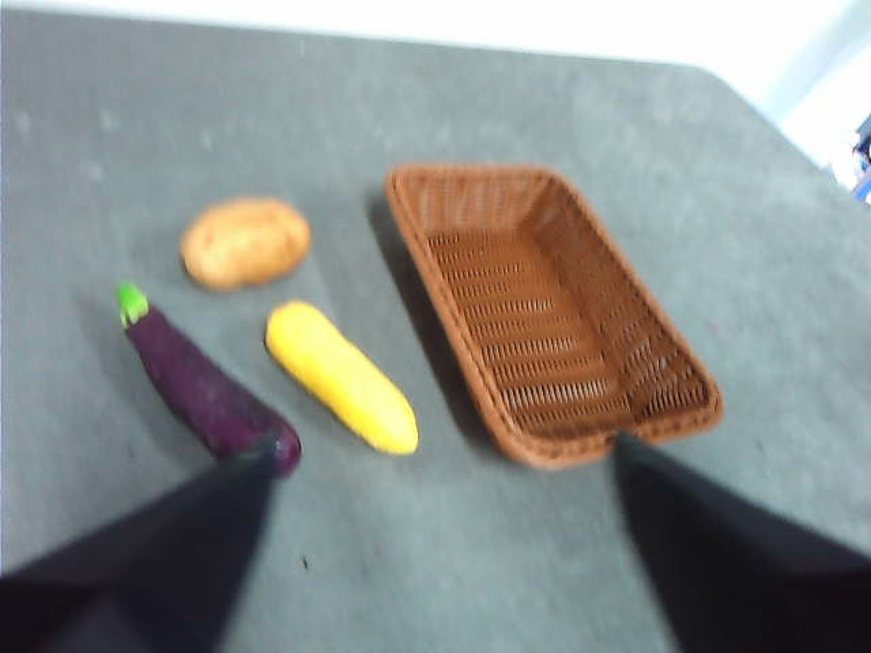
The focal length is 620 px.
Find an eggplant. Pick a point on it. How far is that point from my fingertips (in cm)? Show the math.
Where the fingertips would meet: at (445, 452), depth ≈ 13.3 cm
Eggplant: at (206, 388), depth ≈ 37.0 cm
Ahead = object depth - fingertip depth = 37.0 - 13.3 = 23.7 cm
Right of the fingertips ≈ -14.3 cm
Down from the fingertips ≈ 0.9 cm
Total distance = √(ahead² + right² + down²) = √(23.7² + (-14.3)² + 0.9²) = 27.7 cm
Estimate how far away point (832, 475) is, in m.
0.531
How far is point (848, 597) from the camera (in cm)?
6.6
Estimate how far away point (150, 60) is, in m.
0.610
